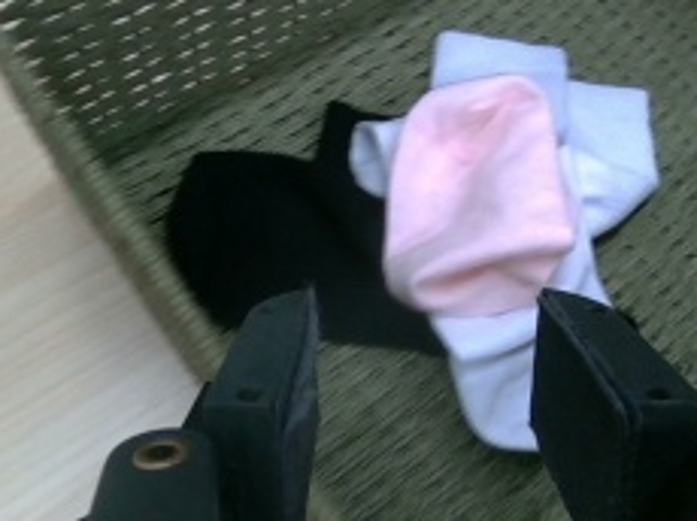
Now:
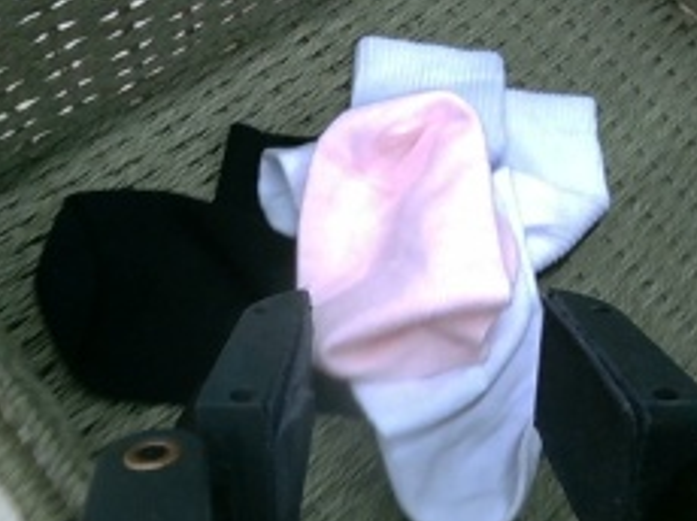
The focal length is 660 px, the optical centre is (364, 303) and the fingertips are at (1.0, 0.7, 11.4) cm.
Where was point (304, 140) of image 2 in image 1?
[391, 117]
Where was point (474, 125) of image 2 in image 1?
[543, 105]
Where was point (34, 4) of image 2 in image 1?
out of view
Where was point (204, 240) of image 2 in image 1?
[306, 196]
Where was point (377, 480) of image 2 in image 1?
[447, 407]
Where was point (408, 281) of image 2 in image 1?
[485, 229]
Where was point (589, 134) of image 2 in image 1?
[641, 123]
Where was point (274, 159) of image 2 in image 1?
[367, 130]
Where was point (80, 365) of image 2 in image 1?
[203, 296]
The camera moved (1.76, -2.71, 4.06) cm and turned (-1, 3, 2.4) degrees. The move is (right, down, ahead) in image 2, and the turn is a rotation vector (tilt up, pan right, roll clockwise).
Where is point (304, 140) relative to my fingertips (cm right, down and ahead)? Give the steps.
Same point in image 1: (391, 117)
Lens distortion: small
Without the rotation = (391, 117) rotated by (1, -3, -2.4) degrees = (348, 104)
Shift in x = 348 - 304 = 44 px
Pixels from centre = 348 - 364 = -16 px
Depth = (focal length * move right - pixels from centre * move ahead) / shift = (660 * 1.76 - (-16) * 4.06) / 44 = (1161.6 - (-64.96)) / 44 = 1226.56 / 44 = 27.9 cm
Right of the camera = (x - centre x) * depth / focal length = (304 - 364) * 27.9 / 660 = -2.5 cm
Down from the camera = (y - centre y) * depth / focal length = (140 - 303) * 27.9 / 660 = -6.9 cm
From the fingertips = (right, down, depth) - fingertips = (-2.5, -6.9, 27.9) - (1.0, 0.7, 11.4) = (-3.5, -7.6, 16.5) cm
Is that point where the fingertips would close? no
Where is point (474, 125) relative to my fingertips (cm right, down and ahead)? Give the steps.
Same point in image 1: (543, 105)
Lens distortion: small
Without the rotation = (543, 105) rotated by (1, -3, -2.4) degrees = (499, 88)
Shift in y = 88 - 125 = -37 px
Pixels from centre = 88 - 303 = -215 px
Depth = (focal length * move down - pixels from centre * move ahead) / shift = (660 * (-2.71) - (-215) * 4.06) / (-37) = (-1788.6 - (-872.9)) / (-37) = -915.7 / (-37) = 24.7 cm
Right of the camera = (x - centre x) * depth / focal length = (474 - 364) * 24.7 / 660 = 4.1 cm
Down from the camera = (y - centre y) * depth / focal length = (125 - 303) * 24.7 / 660 = -6.7 cm
From the fingertips = (right, down, depth) - fingertips = (4.1, -6.7, 24.7) - (1.0, 0.7, 11.4) = (3.1, -7.4, 13.3) cm
Is that point where the fingertips would close? no
